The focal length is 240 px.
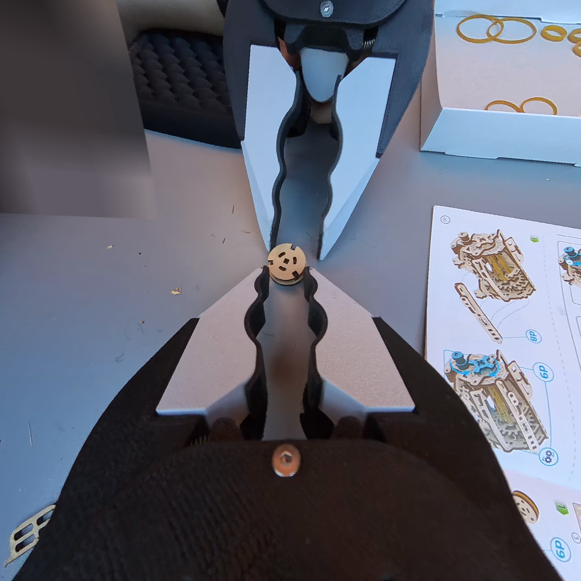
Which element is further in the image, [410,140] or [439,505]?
[410,140]

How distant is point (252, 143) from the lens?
0.134m

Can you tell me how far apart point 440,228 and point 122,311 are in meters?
0.224

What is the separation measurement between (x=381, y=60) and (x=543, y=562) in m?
0.170

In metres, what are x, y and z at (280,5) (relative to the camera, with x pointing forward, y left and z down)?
(0.109, 0.004, -0.128)

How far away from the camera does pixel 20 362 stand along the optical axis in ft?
0.505

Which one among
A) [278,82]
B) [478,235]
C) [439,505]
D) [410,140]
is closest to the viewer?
[439,505]

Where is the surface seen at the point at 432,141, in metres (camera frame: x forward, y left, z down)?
(0.183, -0.107, -0.112)

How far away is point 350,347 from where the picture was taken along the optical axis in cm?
8.2

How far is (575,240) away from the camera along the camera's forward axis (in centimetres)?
16.2

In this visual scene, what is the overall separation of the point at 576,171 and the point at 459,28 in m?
0.184

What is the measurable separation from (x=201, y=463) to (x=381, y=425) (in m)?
0.042

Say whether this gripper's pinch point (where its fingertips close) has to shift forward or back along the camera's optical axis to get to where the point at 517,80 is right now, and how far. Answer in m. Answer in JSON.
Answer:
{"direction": "forward", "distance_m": 0.059}

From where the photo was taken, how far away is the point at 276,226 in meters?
0.153

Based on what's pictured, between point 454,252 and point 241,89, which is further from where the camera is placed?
point 454,252

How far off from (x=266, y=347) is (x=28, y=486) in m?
0.146

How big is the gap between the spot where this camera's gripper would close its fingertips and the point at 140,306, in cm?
10.2

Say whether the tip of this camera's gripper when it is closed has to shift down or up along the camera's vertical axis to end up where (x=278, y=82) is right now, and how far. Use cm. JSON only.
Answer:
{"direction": "up", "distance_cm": 9.1}

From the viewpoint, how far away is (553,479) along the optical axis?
11.8 centimetres

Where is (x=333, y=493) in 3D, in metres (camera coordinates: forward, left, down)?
(0.045, -0.008, 0.038)

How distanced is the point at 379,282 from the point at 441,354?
2.16 inches

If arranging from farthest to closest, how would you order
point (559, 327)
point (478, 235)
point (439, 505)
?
point (478, 235) → point (559, 327) → point (439, 505)

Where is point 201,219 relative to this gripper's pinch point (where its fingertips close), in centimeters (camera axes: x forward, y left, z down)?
(3.0, 6.5, -4.0)

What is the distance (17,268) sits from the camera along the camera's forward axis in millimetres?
176

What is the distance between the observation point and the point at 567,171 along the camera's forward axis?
18.1cm

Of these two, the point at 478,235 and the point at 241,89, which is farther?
the point at 478,235

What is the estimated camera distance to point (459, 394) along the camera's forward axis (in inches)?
5.20
